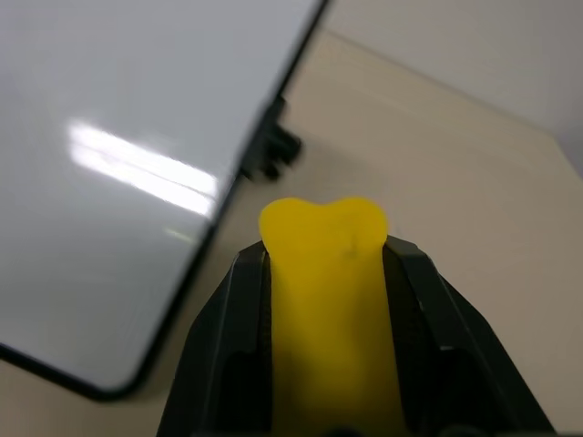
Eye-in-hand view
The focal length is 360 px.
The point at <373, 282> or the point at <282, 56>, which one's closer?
The point at <373, 282>
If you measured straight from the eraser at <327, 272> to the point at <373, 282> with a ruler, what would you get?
About 1.1 centimetres
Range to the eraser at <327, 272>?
About 8.7 centimetres
